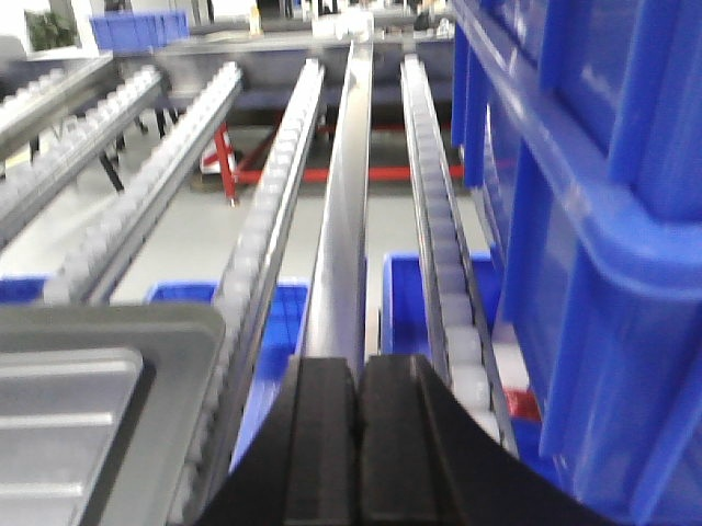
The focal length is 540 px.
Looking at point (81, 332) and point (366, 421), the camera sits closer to point (366, 421).
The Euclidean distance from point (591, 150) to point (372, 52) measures 32.8 in.
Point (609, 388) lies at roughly 8.3 in from the camera.
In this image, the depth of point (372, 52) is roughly 38.3 in.
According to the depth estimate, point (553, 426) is 9.7 in from the camera.
